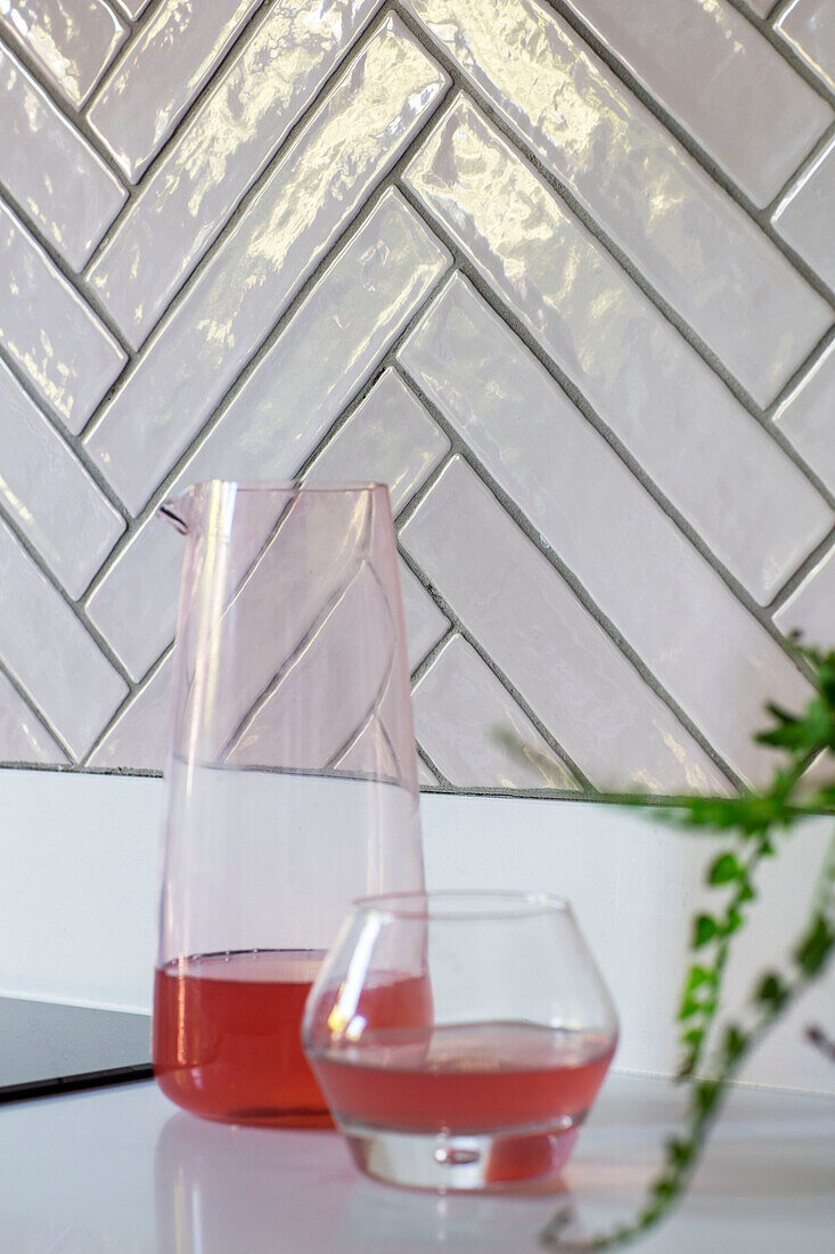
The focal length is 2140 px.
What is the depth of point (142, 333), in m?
1.031
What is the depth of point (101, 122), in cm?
105.0
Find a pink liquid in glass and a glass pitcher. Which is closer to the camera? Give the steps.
Pink liquid in glass: pixel (464, 1079), depth ≈ 65.7 cm
Glass pitcher: pixel (278, 781), depth ≈ 78.1 cm
Comparison: 65.7 < 78.1
Closer: pink liquid in glass
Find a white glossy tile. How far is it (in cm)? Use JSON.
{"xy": [602, 524], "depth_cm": 89.6}
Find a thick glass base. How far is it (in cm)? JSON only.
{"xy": [460, 1156], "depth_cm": 66.4}
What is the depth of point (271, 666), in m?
0.789
